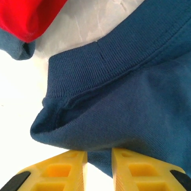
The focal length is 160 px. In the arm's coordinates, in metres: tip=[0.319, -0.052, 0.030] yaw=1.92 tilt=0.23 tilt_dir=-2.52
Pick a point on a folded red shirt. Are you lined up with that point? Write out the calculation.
Folded red shirt: at (25, 15)
Going straight down, the gripper lands at: (99, 155)
Error right in the image ≈ -0.020 m
Error up in the image ≈ 0.068 m
Image right, in the arm's axes = (cos(yaw), sin(yaw)) = (cos(1.92), sin(1.92)) = (-0.342, 0.940)
Image up, in the arm's axes = (-sin(yaw), cos(yaw)) = (-0.940, -0.342)
Move = error right · image right + error up · image up = -0.020 · (-0.342, 0.940) + 0.068 · (-0.940, -0.342) = (-0.057, -0.042) m
New position = tip + move = (0.319, -0.052) + (-0.057, -0.042) = (0.262, -0.094) m
Length of the move = √((-0.057)² + (-0.042)²) = 0.071 m
Lined up (within 0.02 m)? 0.071 ≥ 0.02, so no
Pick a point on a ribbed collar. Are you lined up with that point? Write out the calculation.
Ribbed collar: at (104, 64)
Going straight down, the gripper lands at: (99, 155)
Error right in the image ≈ 0.003 m
Error up in the image ≈ 0.052 m
Image right, in the arm's axes = (cos(yaw), sin(yaw)) = (cos(1.92), sin(1.92)) = (-0.342, 0.940)
Image up, in the arm's axes = (-sin(yaw), cos(yaw)) = (-0.940, -0.342)
Move = error right · image right + error up · image up = 0.003 · (-0.342, 0.940) + 0.052 · (-0.940, -0.342) = (-0.050, -0.015) m
New position = tip + move = (0.319, -0.052) + (-0.050, -0.015) = (0.269, -0.067) m
Length of the move = √((-0.050)² + (-0.015)²) = 0.052 m
Lined up (within 0.02 m)? 0.052 ≥ 0.02, so no
